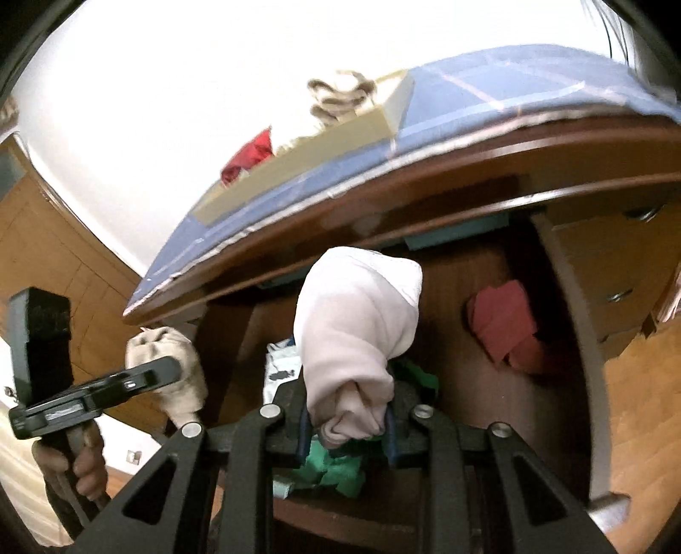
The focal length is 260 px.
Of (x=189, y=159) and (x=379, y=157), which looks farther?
(x=189, y=159)

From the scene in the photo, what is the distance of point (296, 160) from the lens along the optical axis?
219 mm

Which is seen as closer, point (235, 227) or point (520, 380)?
point (520, 380)

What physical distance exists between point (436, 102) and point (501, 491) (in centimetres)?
28.7

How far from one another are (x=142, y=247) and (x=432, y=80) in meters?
1.549

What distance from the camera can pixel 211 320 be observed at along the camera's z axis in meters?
0.345

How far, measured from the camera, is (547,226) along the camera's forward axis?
6.04 inches

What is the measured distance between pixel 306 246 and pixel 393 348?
0.408ft

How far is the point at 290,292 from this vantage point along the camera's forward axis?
1.301ft

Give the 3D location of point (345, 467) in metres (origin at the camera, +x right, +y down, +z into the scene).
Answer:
(0.001, 0.137, 0.173)

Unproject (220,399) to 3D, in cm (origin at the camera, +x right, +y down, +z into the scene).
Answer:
(-17.7, 15.3, 32.7)

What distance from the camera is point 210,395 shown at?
1.033 feet

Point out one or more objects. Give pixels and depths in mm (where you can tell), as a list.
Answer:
- beige roll [189, 377]: 160 mm
- rolled pale pink underwear [356, 324]: 96 mm
- drawer [575, 341]

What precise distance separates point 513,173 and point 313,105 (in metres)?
0.262

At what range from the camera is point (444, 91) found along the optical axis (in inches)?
8.42

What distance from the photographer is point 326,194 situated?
7.03 inches

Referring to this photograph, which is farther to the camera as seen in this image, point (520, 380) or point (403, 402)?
point (520, 380)

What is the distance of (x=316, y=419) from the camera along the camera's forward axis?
8.6 cm
